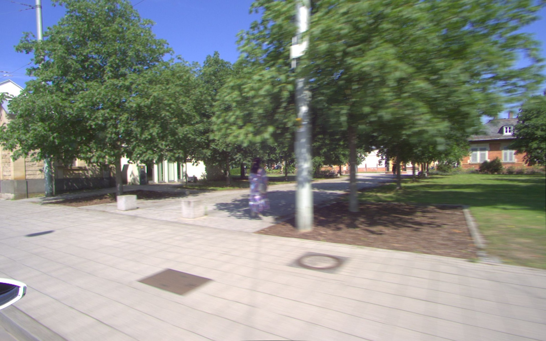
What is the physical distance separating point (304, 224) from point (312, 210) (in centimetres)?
219

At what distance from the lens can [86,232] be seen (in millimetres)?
6601

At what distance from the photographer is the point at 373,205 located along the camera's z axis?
32.7 feet

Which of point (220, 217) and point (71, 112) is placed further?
point (71, 112)

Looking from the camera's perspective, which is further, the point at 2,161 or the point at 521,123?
the point at 521,123

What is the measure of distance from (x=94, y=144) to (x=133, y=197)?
3329 mm

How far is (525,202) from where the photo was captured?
9044 mm

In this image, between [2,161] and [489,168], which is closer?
[2,161]

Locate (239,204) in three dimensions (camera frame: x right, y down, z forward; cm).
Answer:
(-97, 80, 806)

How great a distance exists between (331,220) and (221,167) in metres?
20.4

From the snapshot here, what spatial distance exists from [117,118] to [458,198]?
45.3 feet

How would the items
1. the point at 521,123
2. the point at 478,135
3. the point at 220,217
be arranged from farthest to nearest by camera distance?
1. the point at 478,135
2. the point at 521,123
3. the point at 220,217

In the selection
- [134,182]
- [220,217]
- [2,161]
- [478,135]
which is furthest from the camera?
[478,135]

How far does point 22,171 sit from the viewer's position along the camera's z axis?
51.9ft

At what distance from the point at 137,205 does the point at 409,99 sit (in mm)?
10174

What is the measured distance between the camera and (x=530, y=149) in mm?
29974

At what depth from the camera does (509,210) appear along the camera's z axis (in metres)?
7.50

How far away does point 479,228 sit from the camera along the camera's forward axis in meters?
5.59

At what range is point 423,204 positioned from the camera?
961 cm

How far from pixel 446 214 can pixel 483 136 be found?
4223 cm

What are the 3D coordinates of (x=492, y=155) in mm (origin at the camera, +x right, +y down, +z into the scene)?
(31218, -2842, 39813)

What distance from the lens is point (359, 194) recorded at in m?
13.8

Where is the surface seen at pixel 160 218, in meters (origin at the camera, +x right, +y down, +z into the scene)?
(-3.35, 1.22, 8.31)
